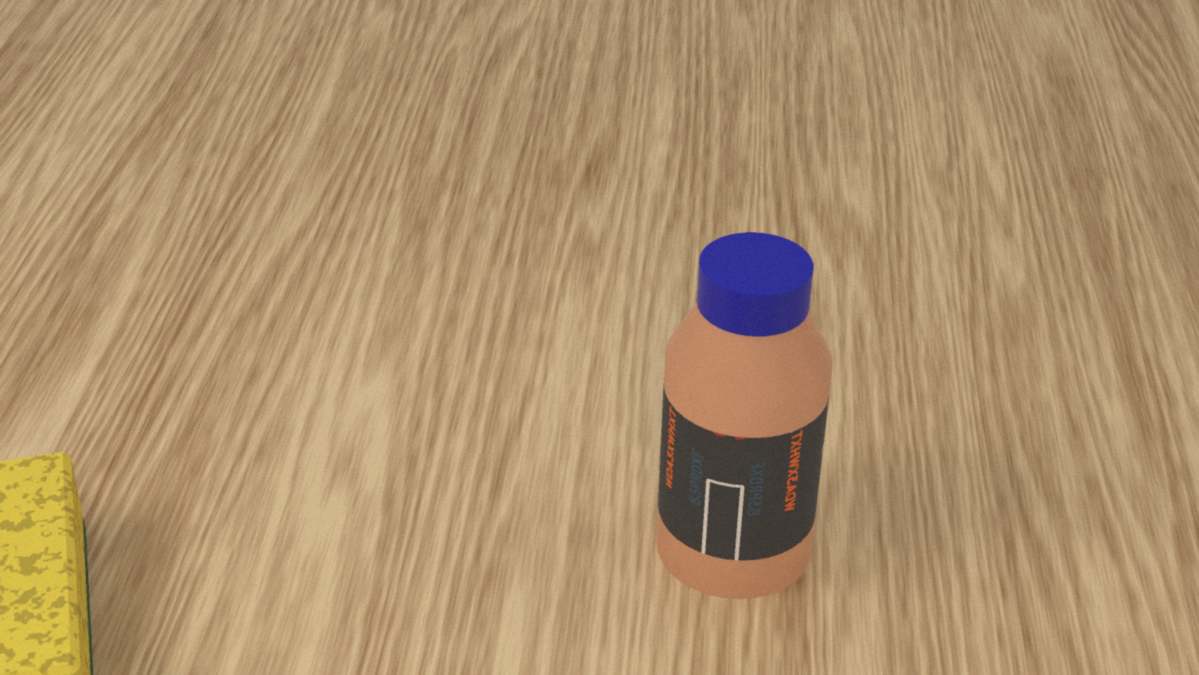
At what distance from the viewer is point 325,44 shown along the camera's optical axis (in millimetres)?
779

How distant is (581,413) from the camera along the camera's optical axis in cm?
57.0

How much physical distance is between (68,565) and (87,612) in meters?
0.026

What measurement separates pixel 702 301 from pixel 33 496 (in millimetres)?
193

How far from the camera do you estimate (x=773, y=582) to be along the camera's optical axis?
1.645 ft

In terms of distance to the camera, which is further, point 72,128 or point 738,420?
point 72,128

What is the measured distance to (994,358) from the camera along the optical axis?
0.597 meters

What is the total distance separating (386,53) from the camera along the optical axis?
77.3 cm

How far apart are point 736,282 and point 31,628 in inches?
7.87

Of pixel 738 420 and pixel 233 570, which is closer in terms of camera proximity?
pixel 738 420

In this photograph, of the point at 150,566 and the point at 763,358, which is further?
the point at 150,566

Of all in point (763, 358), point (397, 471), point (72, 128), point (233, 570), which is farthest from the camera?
point (72, 128)

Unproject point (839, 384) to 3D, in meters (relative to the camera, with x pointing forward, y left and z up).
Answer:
(0.584, -0.080, -0.015)

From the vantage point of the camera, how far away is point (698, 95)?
0.746 m

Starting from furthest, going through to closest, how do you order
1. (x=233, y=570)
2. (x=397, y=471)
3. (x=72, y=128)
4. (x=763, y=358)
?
(x=72, y=128), (x=397, y=471), (x=233, y=570), (x=763, y=358)

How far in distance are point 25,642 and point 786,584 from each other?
0.681 feet

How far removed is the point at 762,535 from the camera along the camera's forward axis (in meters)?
0.488

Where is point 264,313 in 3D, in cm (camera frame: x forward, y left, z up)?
(61.2, 11.6, 0.8)

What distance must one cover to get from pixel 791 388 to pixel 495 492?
0.382 ft

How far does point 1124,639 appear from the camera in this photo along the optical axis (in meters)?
0.491

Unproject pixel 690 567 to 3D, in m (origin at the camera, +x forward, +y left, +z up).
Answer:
(0.501, -0.026, -0.065)

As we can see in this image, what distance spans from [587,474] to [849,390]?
9.7cm

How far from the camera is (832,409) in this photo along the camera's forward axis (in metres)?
0.574
